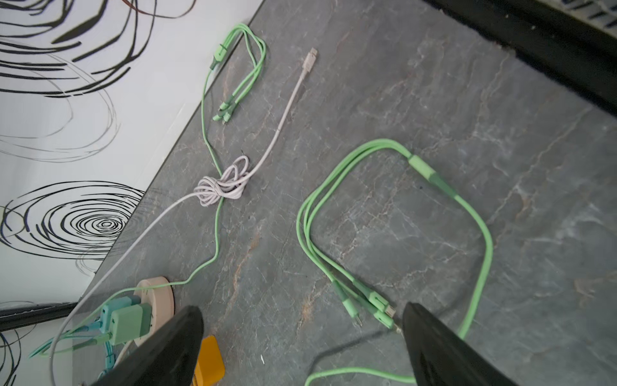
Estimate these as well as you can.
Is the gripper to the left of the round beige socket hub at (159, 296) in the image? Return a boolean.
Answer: false
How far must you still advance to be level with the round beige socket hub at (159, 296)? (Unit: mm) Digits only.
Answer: 181
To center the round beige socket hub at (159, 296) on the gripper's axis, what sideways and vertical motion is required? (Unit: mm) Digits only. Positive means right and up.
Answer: -227, -212
